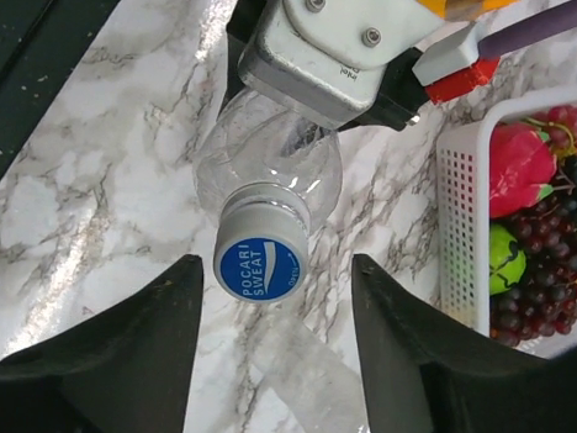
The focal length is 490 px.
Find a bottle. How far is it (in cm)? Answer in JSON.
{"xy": [265, 165], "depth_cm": 17.7}
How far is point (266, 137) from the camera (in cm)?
18.3
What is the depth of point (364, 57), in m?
0.146
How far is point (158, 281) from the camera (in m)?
0.122
